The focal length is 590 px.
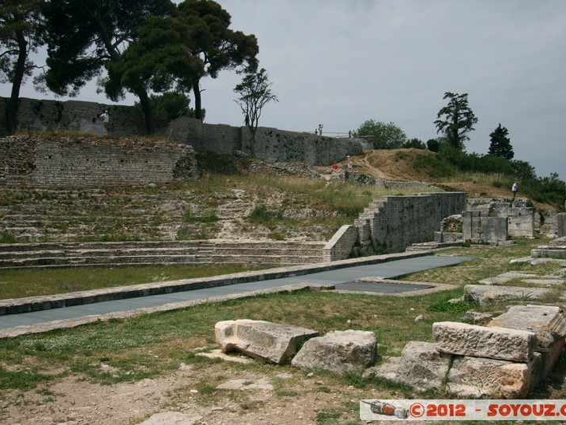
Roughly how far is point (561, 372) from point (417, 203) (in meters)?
18.3

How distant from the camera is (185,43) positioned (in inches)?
1200

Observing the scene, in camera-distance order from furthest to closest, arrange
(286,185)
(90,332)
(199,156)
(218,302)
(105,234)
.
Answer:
1. (199,156)
2. (286,185)
3. (105,234)
4. (218,302)
5. (90,332)

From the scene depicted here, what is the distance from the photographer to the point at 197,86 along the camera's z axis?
35.4m

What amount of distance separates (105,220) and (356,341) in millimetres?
17034

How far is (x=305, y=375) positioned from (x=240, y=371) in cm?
63

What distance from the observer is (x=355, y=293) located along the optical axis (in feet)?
33.2

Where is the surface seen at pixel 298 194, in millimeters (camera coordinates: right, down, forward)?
(646, -743, 23764)

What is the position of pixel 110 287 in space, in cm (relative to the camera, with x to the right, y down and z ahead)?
(-335, 145, 1137)

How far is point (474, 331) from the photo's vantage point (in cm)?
474

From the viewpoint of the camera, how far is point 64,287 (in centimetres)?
1254

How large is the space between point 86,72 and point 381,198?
18730 millimetres

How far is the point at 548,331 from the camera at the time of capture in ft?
16.8

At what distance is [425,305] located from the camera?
8774 mm

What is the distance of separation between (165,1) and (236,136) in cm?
886

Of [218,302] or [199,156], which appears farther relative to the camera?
[199,156]

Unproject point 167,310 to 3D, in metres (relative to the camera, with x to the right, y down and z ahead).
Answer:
(-1.66, 1.41, 8.44)

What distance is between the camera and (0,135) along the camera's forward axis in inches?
1057

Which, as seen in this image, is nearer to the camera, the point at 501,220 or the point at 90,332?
the point at 90,332

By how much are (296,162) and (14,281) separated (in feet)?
91.8

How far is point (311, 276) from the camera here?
12.9 m

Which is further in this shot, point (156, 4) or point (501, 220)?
point (156, 4)

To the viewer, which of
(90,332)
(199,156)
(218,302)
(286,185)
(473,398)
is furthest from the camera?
(199,156)
